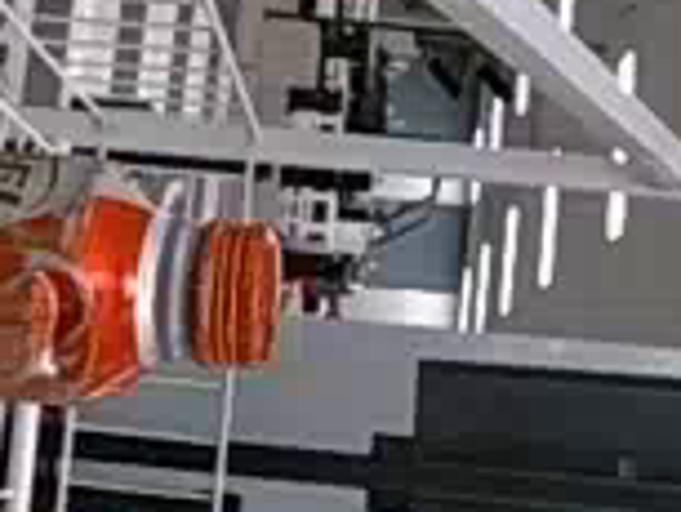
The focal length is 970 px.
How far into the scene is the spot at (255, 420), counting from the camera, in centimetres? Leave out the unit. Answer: 196.1
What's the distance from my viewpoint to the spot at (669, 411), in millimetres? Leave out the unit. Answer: 1423
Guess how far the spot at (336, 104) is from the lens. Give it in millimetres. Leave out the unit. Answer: 9288
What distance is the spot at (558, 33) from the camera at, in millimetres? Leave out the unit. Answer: 315
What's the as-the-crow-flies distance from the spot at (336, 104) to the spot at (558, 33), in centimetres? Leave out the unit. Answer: 907.5
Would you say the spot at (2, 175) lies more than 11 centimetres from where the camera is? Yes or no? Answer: yes
